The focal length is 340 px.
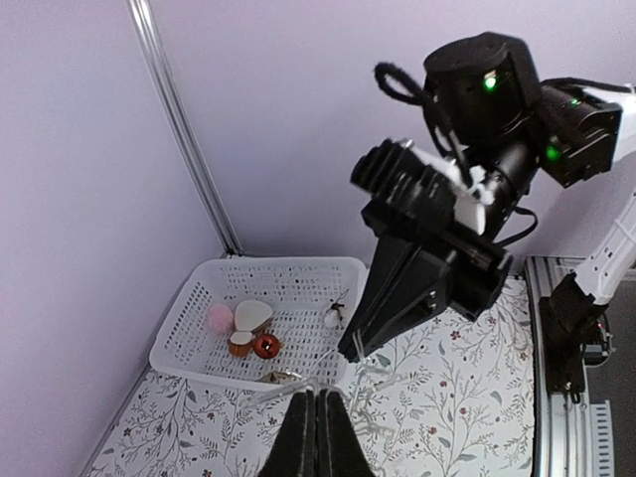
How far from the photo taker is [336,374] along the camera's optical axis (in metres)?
0.535

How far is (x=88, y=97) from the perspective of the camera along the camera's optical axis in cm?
47.5

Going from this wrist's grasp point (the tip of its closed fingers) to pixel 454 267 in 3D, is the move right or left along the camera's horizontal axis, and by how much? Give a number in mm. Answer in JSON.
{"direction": "right", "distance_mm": 80}

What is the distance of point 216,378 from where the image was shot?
455 mm

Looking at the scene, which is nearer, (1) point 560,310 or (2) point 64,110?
(1) point 560,310

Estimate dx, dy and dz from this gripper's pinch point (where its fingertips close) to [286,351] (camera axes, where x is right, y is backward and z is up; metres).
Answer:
(-0.052, -0.494, -0.160)

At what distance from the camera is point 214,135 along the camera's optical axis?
69.7cm

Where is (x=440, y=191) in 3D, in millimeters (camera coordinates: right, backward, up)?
(52, -134, 18)

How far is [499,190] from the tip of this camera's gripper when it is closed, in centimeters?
18.1

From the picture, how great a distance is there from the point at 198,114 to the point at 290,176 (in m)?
0.245

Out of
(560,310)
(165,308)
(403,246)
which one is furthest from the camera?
(165,308)

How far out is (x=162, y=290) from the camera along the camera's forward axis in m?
0.687

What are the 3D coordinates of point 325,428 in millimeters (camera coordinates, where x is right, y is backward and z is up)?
(3, -74, -48)

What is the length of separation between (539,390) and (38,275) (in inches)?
32.25

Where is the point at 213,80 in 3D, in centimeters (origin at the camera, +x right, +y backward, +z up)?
(-20.4, -61.1, 30.7)

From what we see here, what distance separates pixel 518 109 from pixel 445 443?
444 mm

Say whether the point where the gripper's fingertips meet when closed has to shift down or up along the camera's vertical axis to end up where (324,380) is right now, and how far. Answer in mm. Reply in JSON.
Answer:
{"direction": "down", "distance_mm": 189}

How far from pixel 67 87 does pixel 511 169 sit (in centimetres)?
63.2

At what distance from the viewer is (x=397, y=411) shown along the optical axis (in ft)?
1.514

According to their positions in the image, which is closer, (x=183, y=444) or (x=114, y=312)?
(x=183, y=444)

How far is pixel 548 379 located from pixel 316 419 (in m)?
0.535

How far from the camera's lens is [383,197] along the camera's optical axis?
0.132m

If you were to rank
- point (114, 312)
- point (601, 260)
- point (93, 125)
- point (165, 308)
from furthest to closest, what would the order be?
point (165, 308), point (114, 312), point (93, 125), point (601, 260)

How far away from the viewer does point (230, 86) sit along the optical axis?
2.005 feet

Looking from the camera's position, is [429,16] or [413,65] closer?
[429,16]

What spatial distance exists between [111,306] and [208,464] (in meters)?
0.338

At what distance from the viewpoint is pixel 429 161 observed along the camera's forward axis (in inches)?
5.16
